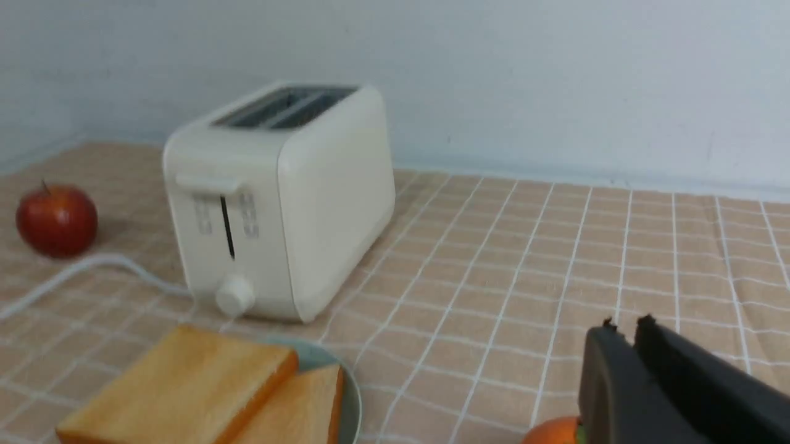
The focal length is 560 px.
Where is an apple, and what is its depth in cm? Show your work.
Location: (57, 218)
Opposite edges: (53, 257), (60, 184)
Span in pixels = sqrt((60 - 53)**2 + (257 - 184)**2) = 73 px
Physical span ~ 8.4 cm
Distance from the camera = focal length * physical span / span in pixels = 560 * 8.4 / 73 = 64.4 cm
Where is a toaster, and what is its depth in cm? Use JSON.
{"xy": [278, 204], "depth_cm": 43.4}
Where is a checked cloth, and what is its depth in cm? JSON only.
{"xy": [494, 278], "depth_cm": 55.7}
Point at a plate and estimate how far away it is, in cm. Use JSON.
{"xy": [345, 394], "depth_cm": 40.7}
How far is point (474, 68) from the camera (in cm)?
76.4
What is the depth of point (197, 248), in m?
0.476
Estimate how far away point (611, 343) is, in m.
0.101
